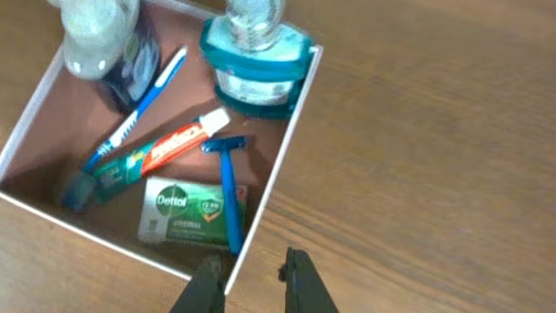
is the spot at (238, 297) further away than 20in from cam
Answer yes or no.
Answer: No.
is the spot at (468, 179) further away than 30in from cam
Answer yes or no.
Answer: No.
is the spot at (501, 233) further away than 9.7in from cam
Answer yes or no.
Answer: Yes.
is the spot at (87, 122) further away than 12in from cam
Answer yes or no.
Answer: Yes.
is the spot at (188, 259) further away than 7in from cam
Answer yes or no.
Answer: Yes.
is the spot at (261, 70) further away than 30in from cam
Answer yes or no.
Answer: No.
